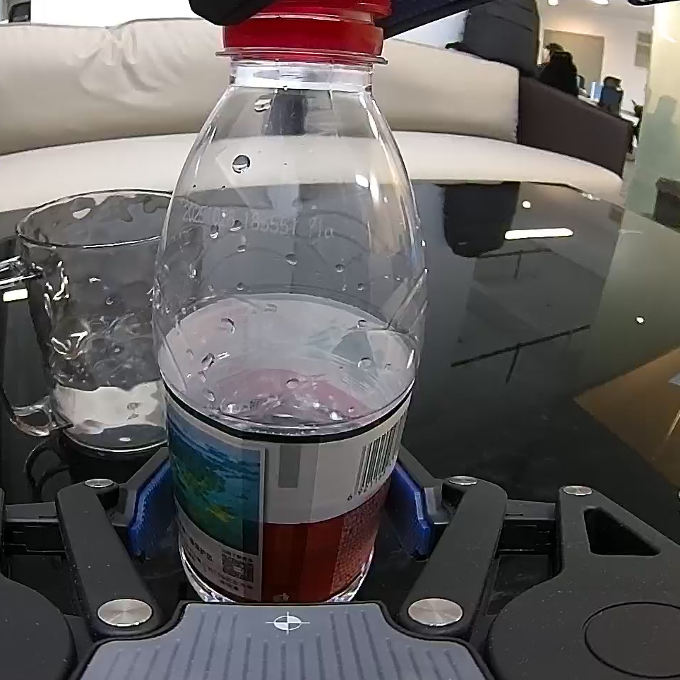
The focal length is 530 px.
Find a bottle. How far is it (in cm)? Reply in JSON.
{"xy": [289, 283], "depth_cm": 9.2}
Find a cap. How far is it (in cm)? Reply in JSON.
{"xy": [325, 19], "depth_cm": 8.1}
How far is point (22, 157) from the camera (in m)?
1.134
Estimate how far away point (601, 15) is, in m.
4.843
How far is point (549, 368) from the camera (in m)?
0.320
